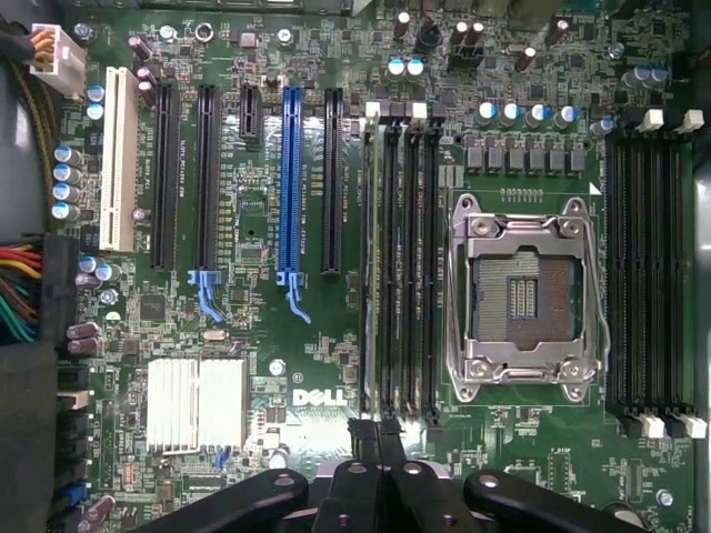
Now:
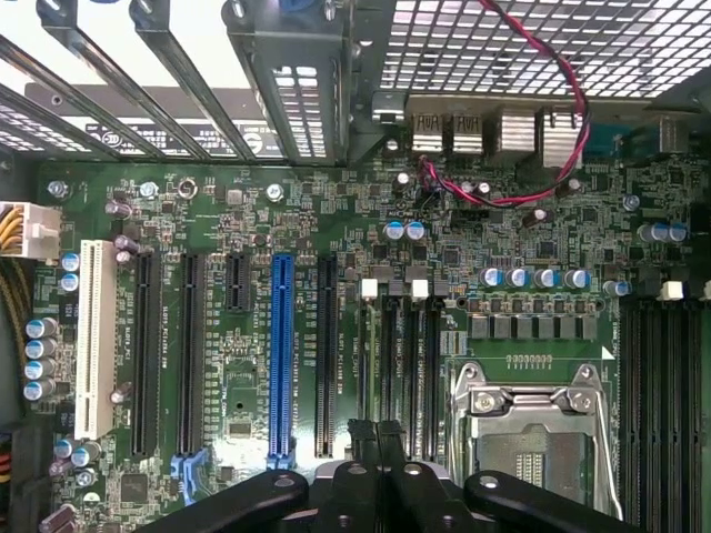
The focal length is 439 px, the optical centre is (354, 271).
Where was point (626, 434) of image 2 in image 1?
[612, 262]
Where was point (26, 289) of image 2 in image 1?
[53, 118]
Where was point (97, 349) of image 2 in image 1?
[120, 168]
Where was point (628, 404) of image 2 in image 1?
[614, 233]
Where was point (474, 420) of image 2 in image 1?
[471, 241]
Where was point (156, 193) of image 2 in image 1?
[174, 37]
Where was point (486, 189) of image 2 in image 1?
[480, 28]
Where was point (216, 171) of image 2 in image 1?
[230, 18]
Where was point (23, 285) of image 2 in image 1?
[51, 114]
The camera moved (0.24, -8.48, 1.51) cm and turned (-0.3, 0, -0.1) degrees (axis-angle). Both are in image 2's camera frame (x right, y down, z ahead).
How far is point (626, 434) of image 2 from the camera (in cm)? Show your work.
Same point in image 1: (612, 262)
Lens distortion: small
Corrected for the turn = (612, 262) rotated by (0.3, 0, 0.1) degrees = (612, 260)
Shift in y = 260 − 434 = -174 px
Pixels from centre = 260 − 271 = -11 px
Depth = (focal length × move down − pixels from centre × move ahead) / shift = (439 × (-8.48) − (-11) × 1.51) / (-174) = (-3722.72 − (-16.61)) / (-174) = -3706.11 / (-174) = 21.3 cm
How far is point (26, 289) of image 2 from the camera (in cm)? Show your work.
Same point in image 1: (53, 118)
Lens distortion: small
Corrected for the turn = (53, 118) rotated by (0.3, 0, 0.1) degrees = (53, 115)
Shift in y = 115 − 289 = -174 px
Pixels from centre = 115 − 271 = -156 px
Depth = (focal length × move down − pixels from centre × move ahead) / shift = (439 × (-8.48) − (-156) × 1.51) / (-174) = (-3722.72 − (-235.56)) / (-174) = -3487.16 / (-174) = 20.0 cm
